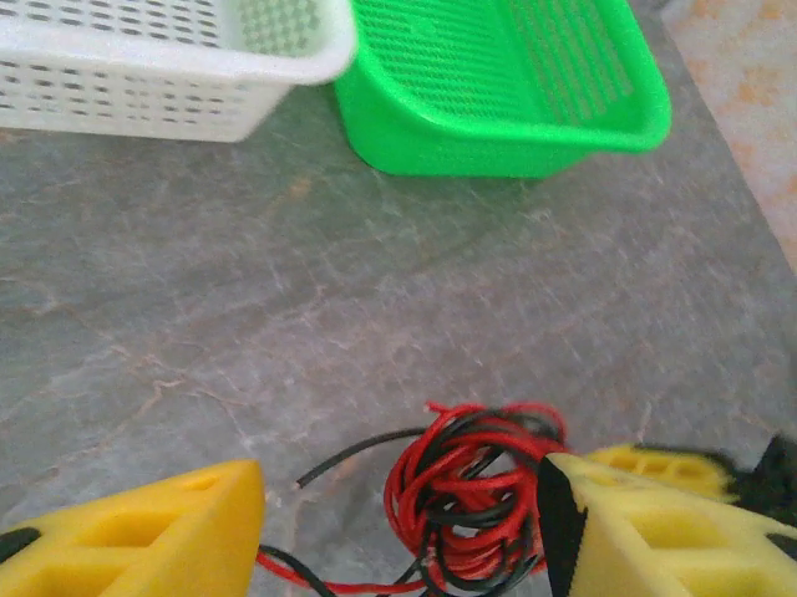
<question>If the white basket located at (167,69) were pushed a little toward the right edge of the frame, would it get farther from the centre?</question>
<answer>no</answer>
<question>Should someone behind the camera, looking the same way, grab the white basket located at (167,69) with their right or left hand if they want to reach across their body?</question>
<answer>right</answer>
